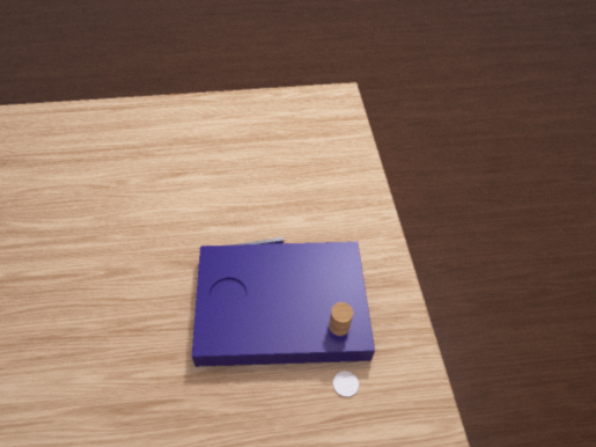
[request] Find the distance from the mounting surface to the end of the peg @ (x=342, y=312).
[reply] about 1.2 inches
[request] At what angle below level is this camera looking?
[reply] about 53 deg
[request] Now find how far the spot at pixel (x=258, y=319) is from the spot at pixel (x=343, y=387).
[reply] about 4.3 inches
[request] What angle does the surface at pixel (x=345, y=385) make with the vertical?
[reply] about 90 deg
